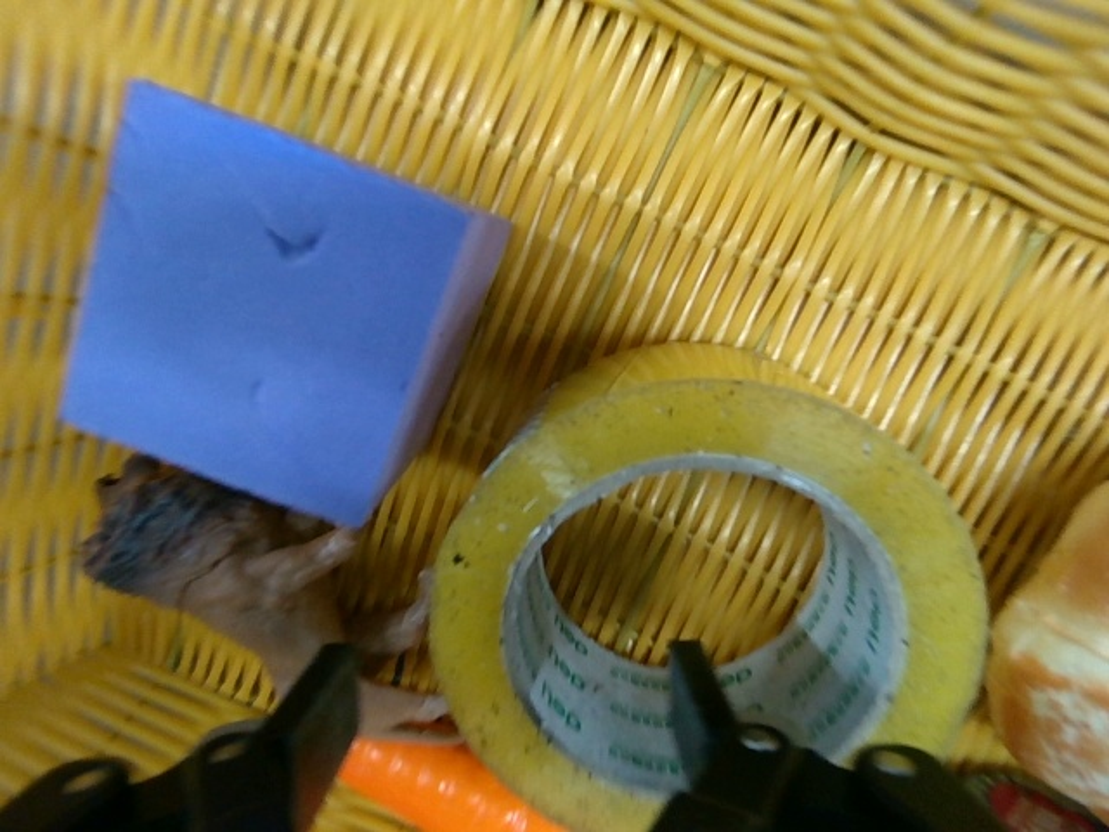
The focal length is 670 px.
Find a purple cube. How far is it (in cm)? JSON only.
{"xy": [260, 312], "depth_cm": 11.4}
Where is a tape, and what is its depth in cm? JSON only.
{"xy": [901, 572], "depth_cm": 12.3}
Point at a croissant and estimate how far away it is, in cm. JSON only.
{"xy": [1057, 676], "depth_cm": 14.2}
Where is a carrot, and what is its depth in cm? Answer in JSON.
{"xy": [416, 789], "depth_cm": 18.1}
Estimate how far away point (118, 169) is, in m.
0.110
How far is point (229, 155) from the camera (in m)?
0.108
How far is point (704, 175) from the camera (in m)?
0.158
